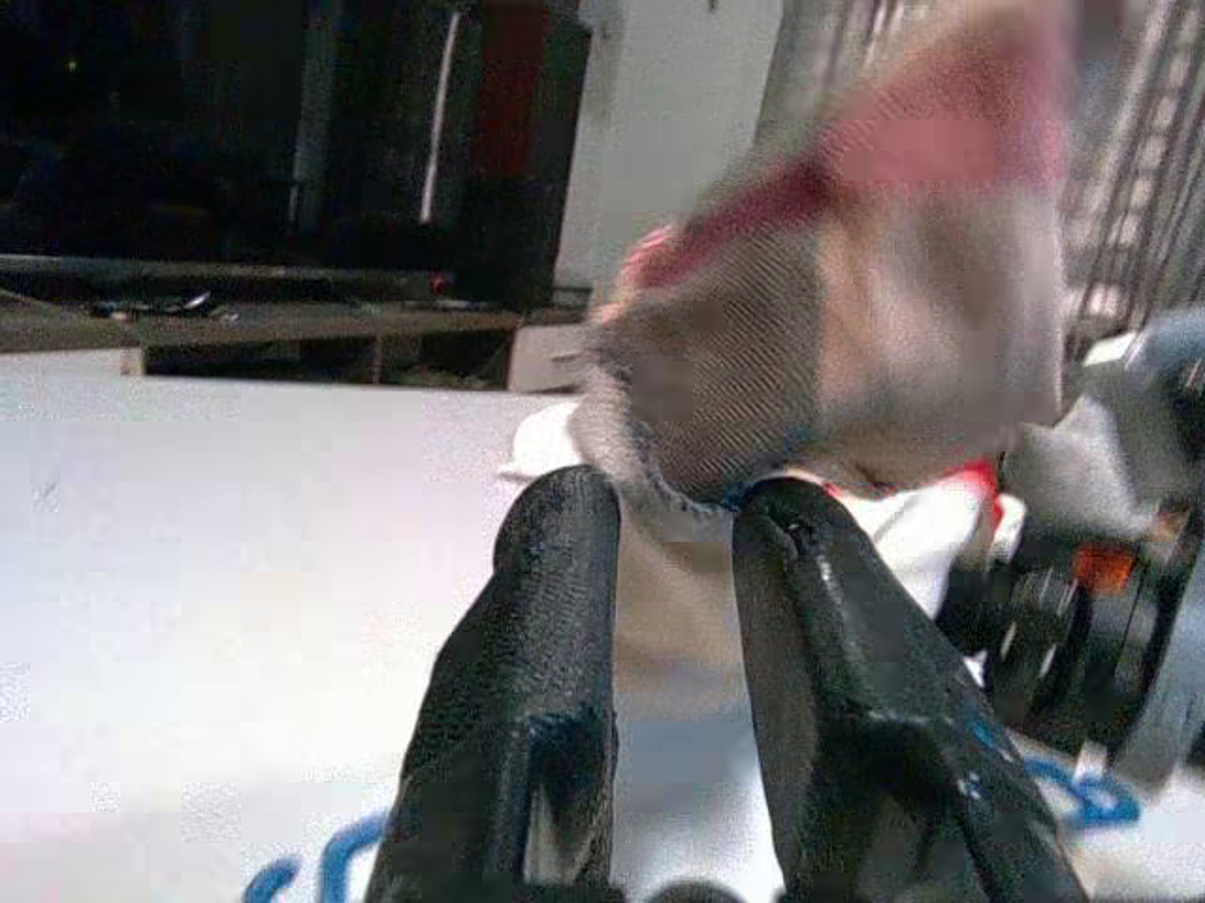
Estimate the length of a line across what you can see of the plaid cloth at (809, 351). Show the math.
Real size ≈ 5.9 cm
Edges: (620, 488), (1063, 168)
Size in the image = √((1063 - 620)² + (488 - 168)²) = 546 px
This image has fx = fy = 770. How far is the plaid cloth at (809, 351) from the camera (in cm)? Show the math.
Distance from the camera = focal length × real size / size in the image = 770 × 5.9 / 546 = 8.3 cm
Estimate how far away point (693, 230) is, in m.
0.095
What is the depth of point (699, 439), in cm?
9.6
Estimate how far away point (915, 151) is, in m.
0.080
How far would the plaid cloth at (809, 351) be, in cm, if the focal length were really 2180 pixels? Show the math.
Distance from the camera = focal length × real size / size in the image = 2180 × 5.9 / 546 = 23.6 cm
